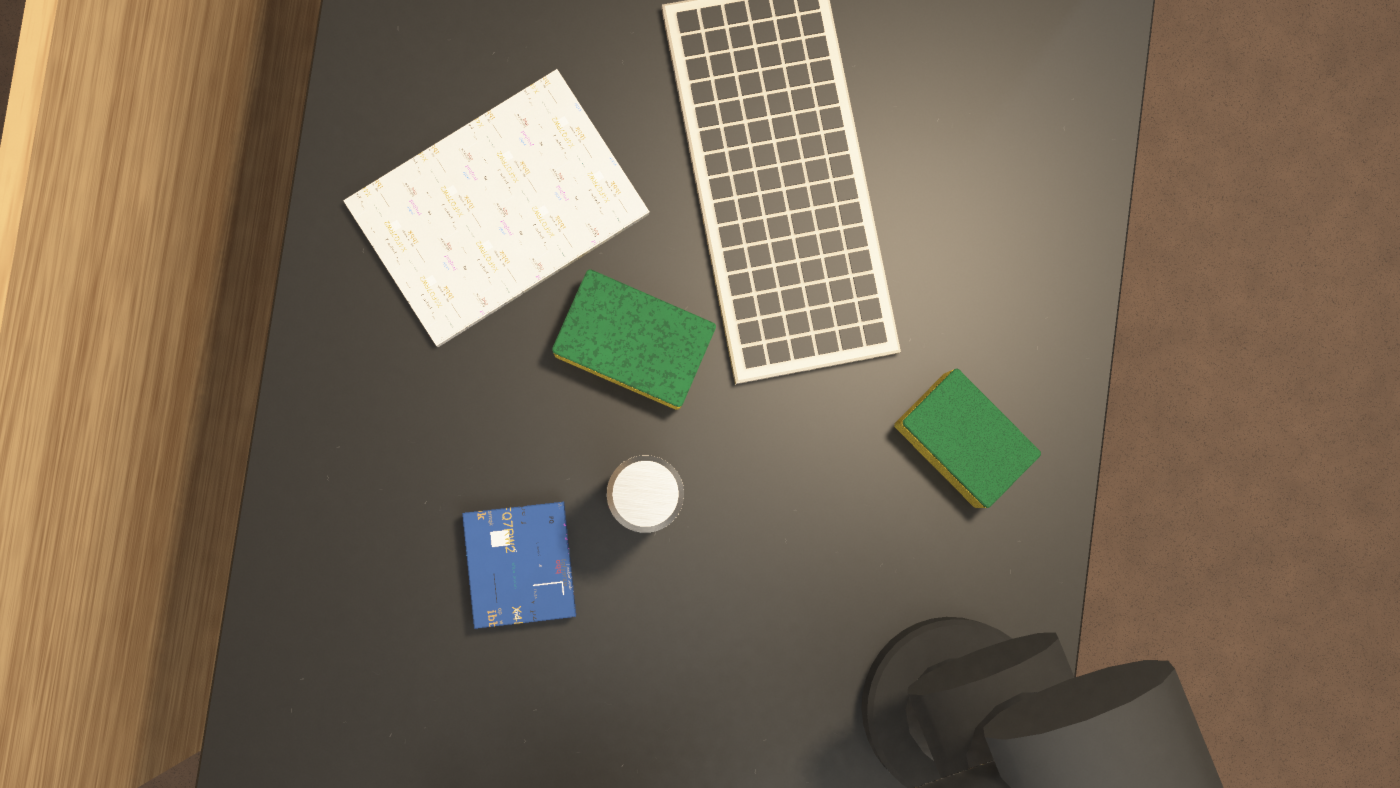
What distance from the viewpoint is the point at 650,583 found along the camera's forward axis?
1.197 metres

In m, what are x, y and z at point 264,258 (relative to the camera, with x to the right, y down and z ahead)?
(-0.460, -0.143, 1.653)

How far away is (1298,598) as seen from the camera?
2058 millimetres

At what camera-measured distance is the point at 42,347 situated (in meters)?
1.072

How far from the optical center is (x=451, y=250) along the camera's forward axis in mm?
1195

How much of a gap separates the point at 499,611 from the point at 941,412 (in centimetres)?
36.3

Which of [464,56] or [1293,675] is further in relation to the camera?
[1293,675]

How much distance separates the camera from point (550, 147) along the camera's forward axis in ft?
3.951

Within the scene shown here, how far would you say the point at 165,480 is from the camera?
4.614 feet

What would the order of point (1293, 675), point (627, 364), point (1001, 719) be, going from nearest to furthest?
point (1001, 719) → point (627, 364) → point (1293, 675)

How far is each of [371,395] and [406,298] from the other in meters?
0.079

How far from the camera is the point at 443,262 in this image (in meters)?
1.194

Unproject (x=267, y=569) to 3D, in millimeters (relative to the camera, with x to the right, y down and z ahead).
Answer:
(-327, 133, 1182)

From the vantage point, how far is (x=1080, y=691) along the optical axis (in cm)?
82.3

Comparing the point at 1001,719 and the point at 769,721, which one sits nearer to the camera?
the point at 1001,719

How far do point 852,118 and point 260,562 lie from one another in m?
0.567

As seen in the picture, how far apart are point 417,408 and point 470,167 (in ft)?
0.621
